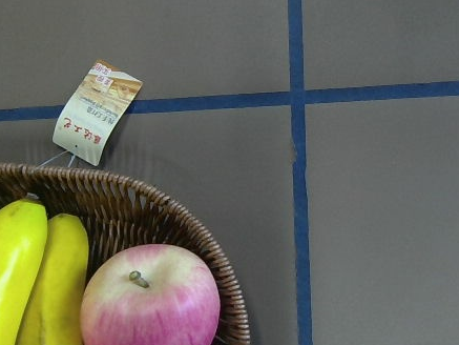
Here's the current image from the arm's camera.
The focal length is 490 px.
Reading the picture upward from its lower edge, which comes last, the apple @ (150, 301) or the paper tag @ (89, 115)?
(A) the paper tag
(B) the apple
(A) the paper tag
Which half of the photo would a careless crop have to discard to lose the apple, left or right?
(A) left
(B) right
(A) left
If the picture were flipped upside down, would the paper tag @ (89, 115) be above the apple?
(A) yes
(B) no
(B) no
